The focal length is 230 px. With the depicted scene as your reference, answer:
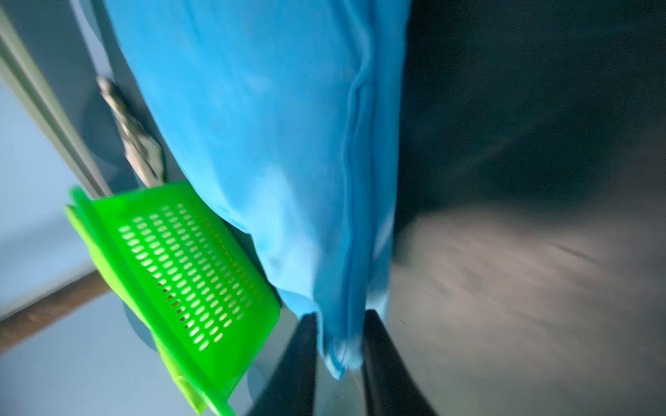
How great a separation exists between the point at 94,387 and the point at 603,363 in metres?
1.06

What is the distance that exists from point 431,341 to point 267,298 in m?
0.19

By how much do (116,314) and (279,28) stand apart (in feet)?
3.35

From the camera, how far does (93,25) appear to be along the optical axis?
266 mm

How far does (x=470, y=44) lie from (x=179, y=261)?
0.26m

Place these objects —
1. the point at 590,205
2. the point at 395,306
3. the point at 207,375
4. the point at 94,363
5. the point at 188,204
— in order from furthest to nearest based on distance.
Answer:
the point at 94,363 > the point at 188,204 > the point at 207,375 > the point at 395,306 > the point at 590,205

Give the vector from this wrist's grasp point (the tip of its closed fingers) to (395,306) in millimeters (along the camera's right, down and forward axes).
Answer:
(38, 7, 45)

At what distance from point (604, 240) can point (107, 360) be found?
3.488 ft

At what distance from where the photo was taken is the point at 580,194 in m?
0.07

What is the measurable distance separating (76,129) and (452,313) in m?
0.55

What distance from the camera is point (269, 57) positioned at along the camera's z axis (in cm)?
7.1

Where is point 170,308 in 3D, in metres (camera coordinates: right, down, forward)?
(-0.140, 0.085, 0.203)

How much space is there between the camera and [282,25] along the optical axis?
0.213 ft

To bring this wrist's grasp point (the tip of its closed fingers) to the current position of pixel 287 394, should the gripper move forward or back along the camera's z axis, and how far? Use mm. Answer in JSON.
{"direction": "back", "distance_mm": 37}

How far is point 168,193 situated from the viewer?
0.25 meters

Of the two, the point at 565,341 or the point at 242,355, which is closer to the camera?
the point at 565,341

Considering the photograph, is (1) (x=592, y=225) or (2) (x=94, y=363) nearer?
(1) (x=592, y=225)

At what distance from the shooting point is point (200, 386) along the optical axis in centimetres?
18.9

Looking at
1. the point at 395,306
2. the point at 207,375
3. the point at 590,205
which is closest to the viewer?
the point at 590,205

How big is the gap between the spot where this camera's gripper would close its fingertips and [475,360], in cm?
7.9

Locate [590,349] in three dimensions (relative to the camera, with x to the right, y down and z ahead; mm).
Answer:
(92, 49, 82)

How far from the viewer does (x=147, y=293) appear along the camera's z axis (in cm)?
19.6

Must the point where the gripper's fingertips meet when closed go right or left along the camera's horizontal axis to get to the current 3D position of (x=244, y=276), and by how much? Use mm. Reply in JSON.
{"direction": "left", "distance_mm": 97}

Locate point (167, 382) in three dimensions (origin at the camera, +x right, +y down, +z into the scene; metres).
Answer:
(-0.516, 0.526, 0.732)

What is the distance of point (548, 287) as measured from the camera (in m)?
0.08

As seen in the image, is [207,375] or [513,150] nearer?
[513,150]

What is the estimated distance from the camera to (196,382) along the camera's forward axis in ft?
0.62
